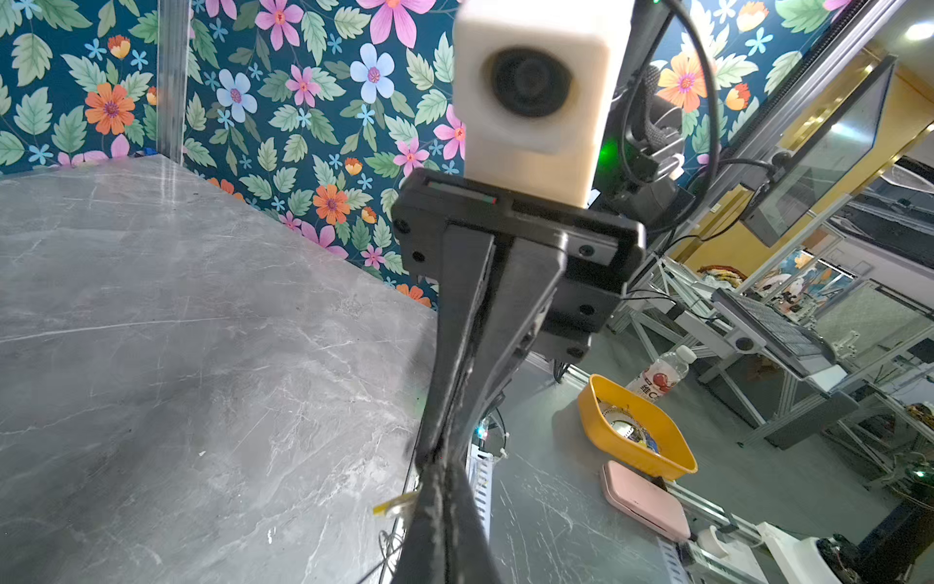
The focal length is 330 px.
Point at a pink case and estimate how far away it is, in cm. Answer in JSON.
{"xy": [634, 495], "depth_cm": 57.8}
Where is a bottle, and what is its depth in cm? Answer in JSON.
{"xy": [666, 372], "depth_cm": 78.8}
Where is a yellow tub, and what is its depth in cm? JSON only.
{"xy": [673, 463], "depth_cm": 63.2}
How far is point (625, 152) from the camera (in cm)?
21.5
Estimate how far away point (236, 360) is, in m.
0.449
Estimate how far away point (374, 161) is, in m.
0.691
